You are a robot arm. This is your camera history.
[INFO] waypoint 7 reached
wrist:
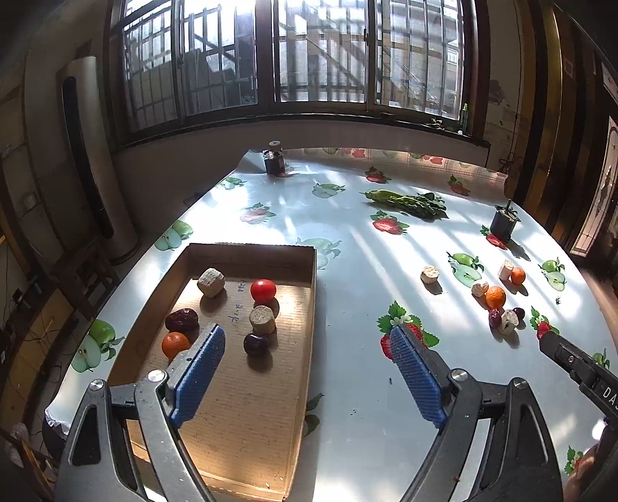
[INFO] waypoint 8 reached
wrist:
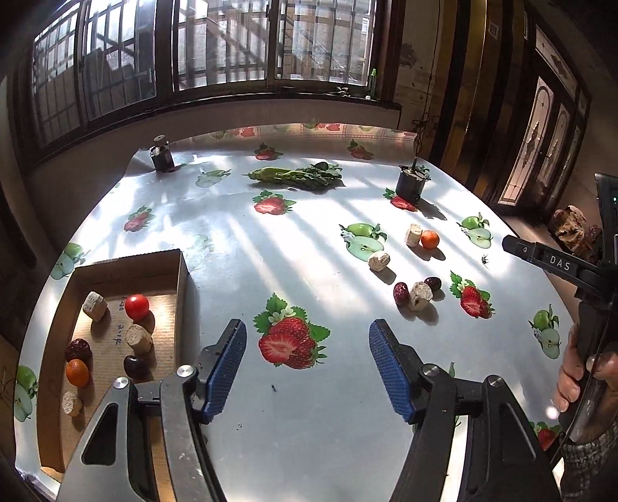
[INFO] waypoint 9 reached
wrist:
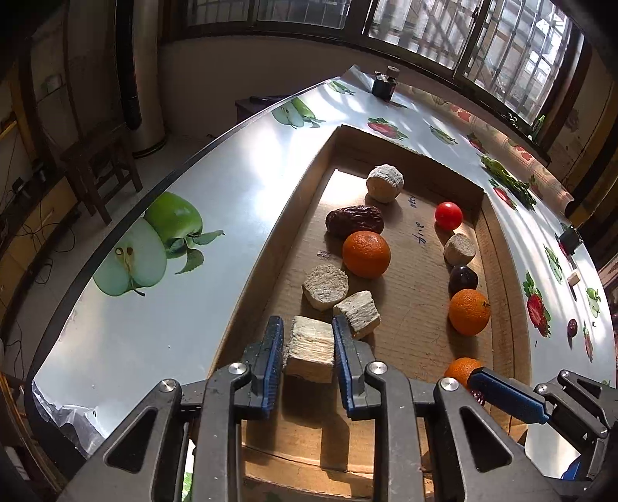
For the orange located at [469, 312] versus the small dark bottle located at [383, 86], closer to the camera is the orange.
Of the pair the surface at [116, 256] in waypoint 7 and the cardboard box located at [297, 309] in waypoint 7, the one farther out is the surface at [116, 256] in waypoint 7.
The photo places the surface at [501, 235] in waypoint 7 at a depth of 0.403 m.
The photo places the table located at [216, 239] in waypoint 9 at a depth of 0.163 m.
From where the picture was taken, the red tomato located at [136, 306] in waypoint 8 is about 0.216 m away.
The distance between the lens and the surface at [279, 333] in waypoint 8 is 0.242 m.
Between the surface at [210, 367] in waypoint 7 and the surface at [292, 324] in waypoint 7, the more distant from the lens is the surface at [292, 324] in waypoint 7.
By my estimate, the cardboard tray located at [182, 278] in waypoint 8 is 0.254 m from the camera.
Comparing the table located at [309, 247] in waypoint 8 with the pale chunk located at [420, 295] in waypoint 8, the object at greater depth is the table.
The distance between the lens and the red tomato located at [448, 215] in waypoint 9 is 0.200 m.
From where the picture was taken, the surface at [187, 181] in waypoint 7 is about 1.444 m away.
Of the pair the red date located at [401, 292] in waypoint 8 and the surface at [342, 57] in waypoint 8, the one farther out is the surface at [342, 57] in waypoint 8.
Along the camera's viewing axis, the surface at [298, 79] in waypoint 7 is 1.122 m out.
